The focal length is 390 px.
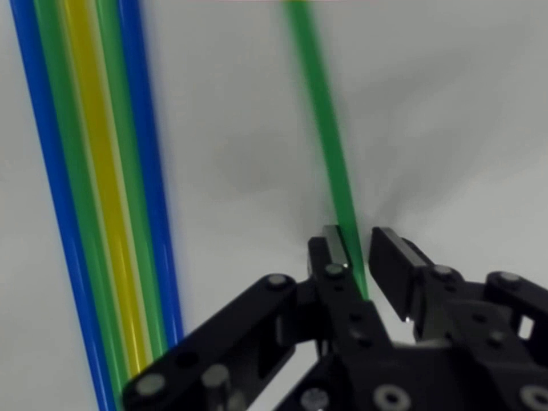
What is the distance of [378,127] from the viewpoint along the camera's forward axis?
0.16 meters

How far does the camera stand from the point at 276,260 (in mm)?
176

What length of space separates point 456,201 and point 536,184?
1.24 inches

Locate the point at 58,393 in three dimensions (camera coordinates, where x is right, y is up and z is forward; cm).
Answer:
(-11.1, -9.7, 20.5)

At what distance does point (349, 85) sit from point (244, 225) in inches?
2.87

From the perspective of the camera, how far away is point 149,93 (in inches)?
6.32

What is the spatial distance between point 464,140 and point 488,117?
1.2cm

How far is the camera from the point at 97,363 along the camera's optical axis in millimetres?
196

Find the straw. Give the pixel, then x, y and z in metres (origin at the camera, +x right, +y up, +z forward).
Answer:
(323, 114), at (0.020, 0.037, 0.157)

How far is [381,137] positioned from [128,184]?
10.9 cm

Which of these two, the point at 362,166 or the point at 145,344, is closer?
the point at 362,166

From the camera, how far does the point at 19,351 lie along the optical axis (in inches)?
7.88

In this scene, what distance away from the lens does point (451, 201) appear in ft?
0.53

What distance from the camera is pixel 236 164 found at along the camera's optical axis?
0.17 meters

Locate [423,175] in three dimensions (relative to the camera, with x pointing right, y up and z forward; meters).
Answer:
(0.062, 0.012, 0.160)

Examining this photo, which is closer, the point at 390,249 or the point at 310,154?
the point at 390,249

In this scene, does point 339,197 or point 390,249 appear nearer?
point 390,249

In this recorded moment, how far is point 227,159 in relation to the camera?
0.17 metres
